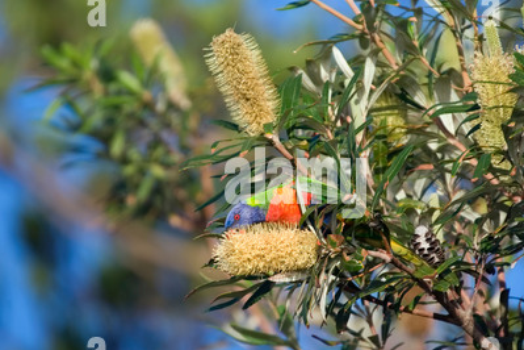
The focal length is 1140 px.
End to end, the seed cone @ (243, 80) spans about 9.4 cm.
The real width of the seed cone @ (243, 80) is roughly 4.6 cm.
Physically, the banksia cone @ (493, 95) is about 12.5 cm in length.
